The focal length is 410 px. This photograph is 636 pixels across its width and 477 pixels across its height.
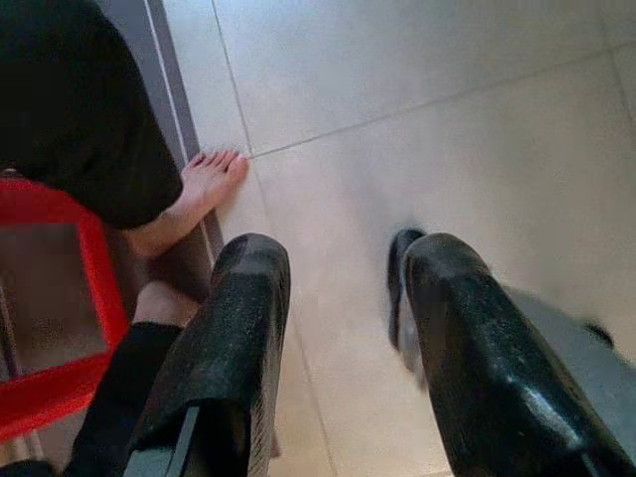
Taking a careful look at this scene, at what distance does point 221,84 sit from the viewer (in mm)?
658

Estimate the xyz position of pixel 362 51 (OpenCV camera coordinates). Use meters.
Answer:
(0.064, -0.290, 0.631)

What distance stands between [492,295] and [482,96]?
625mm

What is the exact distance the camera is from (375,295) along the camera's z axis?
0.630m

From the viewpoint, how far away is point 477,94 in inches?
24.10

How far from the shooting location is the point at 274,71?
2.125 ft

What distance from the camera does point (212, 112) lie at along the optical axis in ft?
2.166

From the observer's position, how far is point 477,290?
0.070 m

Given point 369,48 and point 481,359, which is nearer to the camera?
point 481,359

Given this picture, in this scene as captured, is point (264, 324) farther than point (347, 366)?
No

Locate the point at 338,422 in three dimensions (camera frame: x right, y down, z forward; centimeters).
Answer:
(2.7, 29.6, 63.5)

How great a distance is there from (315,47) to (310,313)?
424 millimetres

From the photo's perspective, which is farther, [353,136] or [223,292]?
[353,136]

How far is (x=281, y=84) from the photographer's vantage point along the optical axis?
25.46 inches

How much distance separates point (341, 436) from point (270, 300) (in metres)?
0.644

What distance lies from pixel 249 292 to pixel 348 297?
576 mm

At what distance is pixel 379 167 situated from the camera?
63.1 centimetres

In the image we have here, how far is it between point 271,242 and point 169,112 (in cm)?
62.4

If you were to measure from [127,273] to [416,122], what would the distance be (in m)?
0.522

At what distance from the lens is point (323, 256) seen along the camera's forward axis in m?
0.640

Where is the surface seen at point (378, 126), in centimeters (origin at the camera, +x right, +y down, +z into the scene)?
(8.9, -17.1, 63.1)
